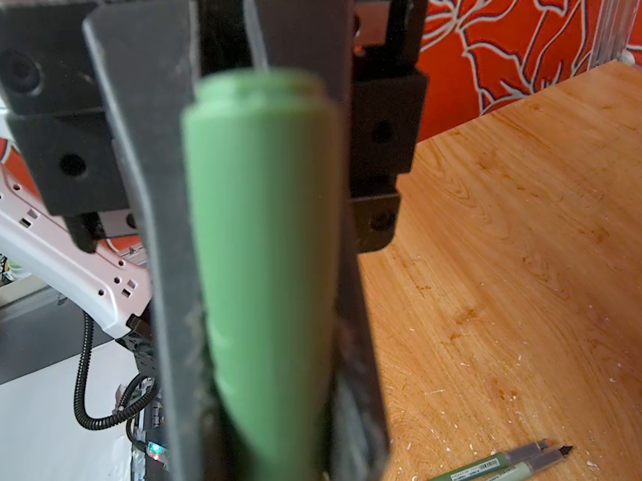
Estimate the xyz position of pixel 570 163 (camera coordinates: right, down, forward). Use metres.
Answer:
(0.341, -0.097, 0.606)

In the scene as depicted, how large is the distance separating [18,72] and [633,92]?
0.81 metres

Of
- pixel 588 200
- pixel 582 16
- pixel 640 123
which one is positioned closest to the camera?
pixel 588 200

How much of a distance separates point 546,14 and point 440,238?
408 millimetres

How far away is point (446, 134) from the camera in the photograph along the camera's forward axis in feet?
2.38

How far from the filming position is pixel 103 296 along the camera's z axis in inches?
14.33

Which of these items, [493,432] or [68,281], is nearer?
[68,281]

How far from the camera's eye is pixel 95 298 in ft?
1.18

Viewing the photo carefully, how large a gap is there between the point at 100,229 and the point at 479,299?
0.46m

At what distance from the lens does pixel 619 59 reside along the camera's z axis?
29.87 inches

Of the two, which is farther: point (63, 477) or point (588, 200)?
point (588, 200)

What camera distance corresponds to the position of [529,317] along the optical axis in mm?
462

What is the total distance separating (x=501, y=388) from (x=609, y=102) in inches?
19.17

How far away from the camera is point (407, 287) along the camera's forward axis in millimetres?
528

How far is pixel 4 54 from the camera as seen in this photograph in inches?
3.12

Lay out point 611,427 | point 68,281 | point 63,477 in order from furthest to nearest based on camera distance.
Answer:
point 63,477 → point 611,427 → point 68,281

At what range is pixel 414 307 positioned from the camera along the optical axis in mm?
505

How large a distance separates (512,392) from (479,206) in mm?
259

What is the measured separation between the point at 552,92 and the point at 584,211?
26.8 centimetres

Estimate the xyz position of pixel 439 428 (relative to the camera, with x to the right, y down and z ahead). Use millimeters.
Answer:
(114, 174, 403)

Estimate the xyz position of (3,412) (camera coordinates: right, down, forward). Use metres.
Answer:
(-0.472, 0.238, 0.540)

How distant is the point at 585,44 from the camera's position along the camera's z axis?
0.76m

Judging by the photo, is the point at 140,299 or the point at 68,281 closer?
the point at 68,281
